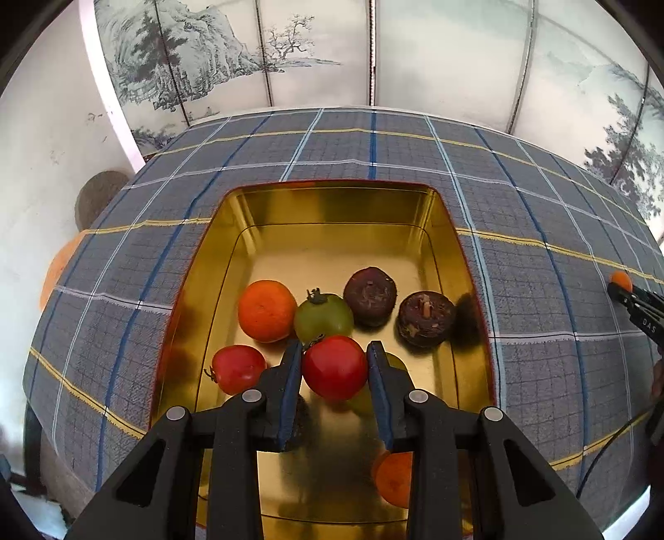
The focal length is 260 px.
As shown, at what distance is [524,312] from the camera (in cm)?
17.1

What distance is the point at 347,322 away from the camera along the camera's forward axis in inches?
5.87

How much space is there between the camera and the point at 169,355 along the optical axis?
0.121m

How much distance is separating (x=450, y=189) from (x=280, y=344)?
25.0 cm

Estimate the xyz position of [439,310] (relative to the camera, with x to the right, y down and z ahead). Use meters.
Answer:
(0.067, 0.019, 0.150)

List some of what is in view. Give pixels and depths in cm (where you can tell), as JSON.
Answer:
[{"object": "green tomato", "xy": [324, 317], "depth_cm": 14.5}, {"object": "small red tomato", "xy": [238, 369], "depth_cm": 13.4}, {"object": "painted folding screen", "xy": [401, 55]}, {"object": "open gold tin", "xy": [447, 259], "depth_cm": 17.0}]

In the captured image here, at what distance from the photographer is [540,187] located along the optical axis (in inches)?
11.00

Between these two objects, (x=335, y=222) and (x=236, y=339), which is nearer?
(x=236, y=339)

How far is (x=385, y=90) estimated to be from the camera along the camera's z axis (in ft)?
2.098

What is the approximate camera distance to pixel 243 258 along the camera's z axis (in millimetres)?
215

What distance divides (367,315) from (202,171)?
320 millimetres

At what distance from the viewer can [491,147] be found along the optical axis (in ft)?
1.115

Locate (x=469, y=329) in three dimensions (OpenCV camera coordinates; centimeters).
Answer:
(8.1, 2.9, 13.3)

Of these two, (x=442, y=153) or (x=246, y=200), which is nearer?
(x=246, y=200)

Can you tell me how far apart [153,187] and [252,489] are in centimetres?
42.4

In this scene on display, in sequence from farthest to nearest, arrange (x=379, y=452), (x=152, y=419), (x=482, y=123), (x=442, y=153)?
(x=482, y=123)
(x=442, y=153)
(x=379, y=452)
(x=152, y=419)

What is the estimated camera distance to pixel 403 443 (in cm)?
6.1

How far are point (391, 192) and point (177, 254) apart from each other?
8.37 inches
